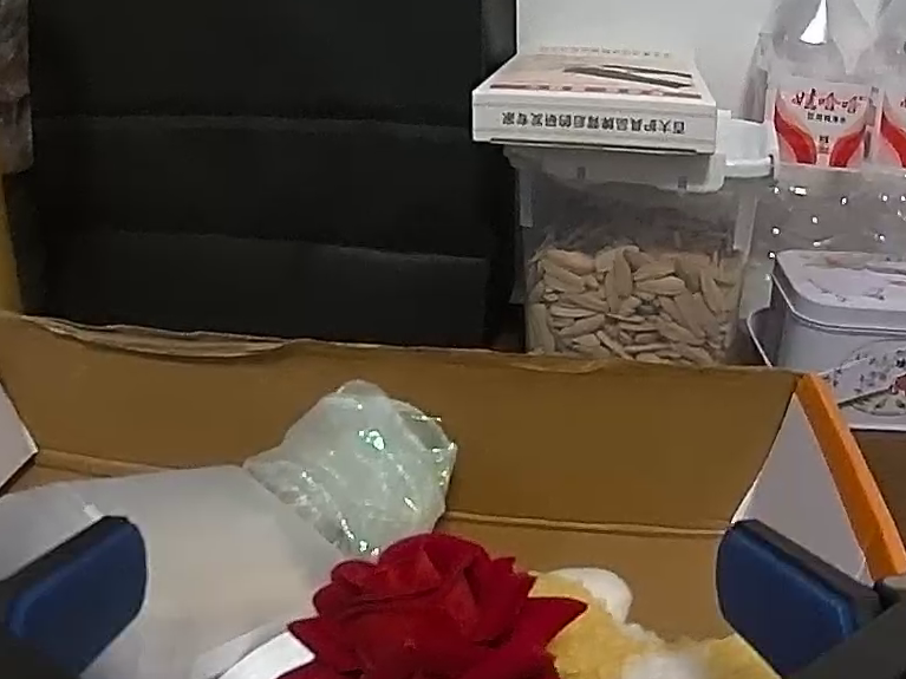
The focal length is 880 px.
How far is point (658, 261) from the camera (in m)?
0.39
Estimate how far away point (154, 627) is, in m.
0.19
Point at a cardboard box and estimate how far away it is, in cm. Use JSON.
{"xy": [625, 465], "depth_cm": 30.4}
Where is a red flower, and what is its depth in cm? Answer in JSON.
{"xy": [429, 641], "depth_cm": 15.4}
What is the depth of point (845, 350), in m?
0.37
